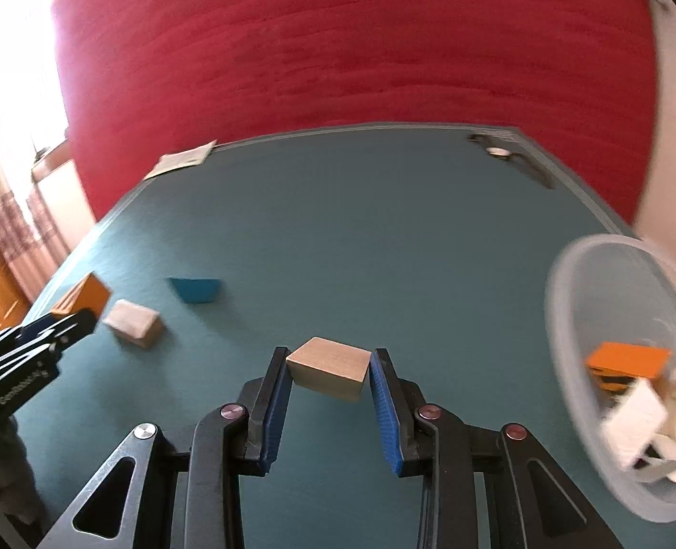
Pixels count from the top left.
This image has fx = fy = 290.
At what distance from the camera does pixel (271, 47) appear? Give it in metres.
~0.43 metres
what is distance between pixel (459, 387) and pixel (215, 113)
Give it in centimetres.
~64 centimetres
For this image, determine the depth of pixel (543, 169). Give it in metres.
~0.33 metres
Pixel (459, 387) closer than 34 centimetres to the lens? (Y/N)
Y
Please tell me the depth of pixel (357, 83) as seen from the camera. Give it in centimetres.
~47 centimetres
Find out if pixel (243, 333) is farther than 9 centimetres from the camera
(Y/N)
Y
